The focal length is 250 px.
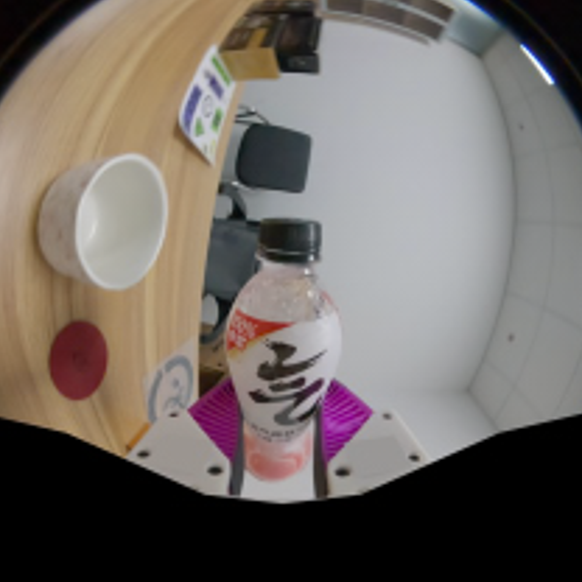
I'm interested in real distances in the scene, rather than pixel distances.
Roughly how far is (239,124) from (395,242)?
1.27 meters

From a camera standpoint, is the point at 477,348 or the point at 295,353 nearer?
the point at 295,353

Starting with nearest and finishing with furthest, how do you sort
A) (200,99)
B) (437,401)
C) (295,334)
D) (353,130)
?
(295,334)
(200,99)
(353,130)
(437,401)

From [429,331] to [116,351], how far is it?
5.908 ft

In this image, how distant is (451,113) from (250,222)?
1805 mm

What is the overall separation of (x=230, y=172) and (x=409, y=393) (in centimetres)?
204.8

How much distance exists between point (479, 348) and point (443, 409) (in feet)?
2.02

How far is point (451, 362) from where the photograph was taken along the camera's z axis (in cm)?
158.4

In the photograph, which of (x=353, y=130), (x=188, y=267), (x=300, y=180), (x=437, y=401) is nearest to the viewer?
(x=188, y=267)

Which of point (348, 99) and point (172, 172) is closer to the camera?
point (172, 172)

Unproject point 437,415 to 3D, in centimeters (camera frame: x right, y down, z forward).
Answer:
(106.1, 90.4, 134.3)

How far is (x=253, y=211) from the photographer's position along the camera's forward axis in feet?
4.82

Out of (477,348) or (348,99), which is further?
(477,348)

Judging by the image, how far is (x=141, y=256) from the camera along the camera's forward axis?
0.16 meters

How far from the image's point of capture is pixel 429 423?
126.0cm

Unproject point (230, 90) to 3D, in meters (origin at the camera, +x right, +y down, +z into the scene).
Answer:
(-0.112, -0.383, 0.340)

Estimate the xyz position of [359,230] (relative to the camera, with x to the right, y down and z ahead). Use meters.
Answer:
(0.427, -0.370, 1.449)

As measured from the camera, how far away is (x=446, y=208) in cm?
136.0

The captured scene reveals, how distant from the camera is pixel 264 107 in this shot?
4.293 feet

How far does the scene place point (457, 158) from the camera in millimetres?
1258

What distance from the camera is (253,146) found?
44.49 inches

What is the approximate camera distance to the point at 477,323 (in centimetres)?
150.6

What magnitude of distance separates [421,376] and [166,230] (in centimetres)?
192.7
